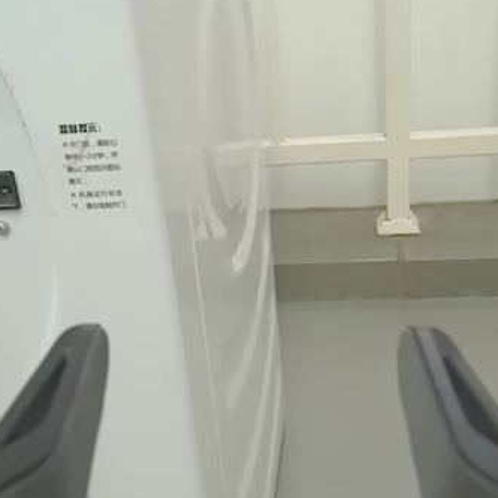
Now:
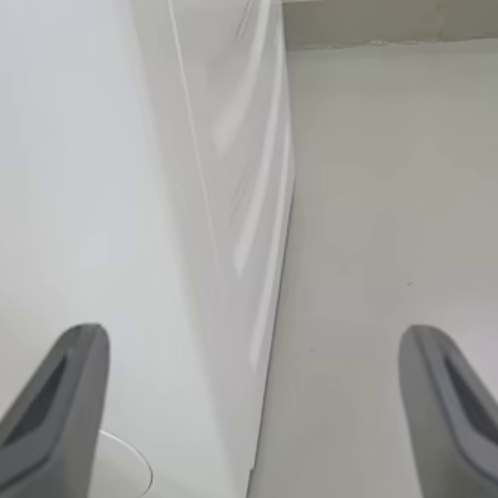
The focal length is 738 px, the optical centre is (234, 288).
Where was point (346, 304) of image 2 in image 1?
out of view
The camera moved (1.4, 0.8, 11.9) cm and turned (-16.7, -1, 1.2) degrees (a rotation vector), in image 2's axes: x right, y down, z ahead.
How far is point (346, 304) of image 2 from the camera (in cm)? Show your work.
Same point in image 1: out of view, so can't triangulate
Depth by eye ≈ 62.3 cm
